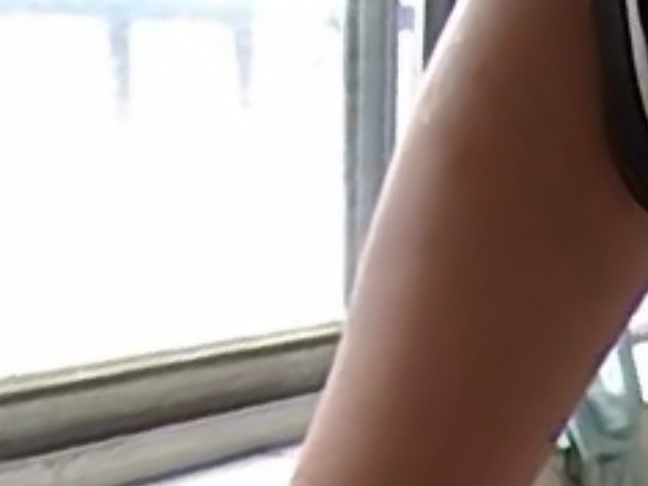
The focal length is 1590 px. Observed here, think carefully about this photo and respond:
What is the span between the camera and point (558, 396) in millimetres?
397

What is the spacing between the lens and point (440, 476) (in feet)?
1.230

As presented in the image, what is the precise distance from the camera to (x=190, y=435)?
1.022m

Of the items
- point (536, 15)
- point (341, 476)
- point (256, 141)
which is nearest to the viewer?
point (341, 476)

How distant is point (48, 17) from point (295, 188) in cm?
31.8

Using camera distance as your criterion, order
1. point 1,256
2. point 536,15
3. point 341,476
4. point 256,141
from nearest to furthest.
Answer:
1. point 341,476
2. point 536,15
3. point 1,256
4. point 256,141

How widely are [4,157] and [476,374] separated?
0.691m

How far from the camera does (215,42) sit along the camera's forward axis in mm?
1143

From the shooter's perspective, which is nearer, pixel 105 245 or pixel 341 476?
pixel 341 476

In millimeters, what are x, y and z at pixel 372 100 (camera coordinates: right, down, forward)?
(36, -107, 1195)

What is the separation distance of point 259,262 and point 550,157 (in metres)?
0.869

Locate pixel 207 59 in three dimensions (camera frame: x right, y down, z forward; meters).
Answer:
(-0.081, -0.128, 1.125)

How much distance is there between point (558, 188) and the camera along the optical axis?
1.359 ft

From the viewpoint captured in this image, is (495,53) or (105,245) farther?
(105,245)

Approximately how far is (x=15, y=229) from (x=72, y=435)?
0.173m

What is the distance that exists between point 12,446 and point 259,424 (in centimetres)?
18.5

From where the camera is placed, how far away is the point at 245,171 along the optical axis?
1.213 meters

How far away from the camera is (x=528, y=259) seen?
0.408 metres

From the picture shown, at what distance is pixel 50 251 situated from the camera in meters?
1.111

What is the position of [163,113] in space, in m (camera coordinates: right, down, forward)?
(-0.109, -0.088, 1.100)

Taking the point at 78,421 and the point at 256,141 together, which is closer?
the point at 78,421

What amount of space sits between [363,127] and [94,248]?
0.216 meters

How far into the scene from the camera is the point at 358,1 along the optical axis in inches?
45.22
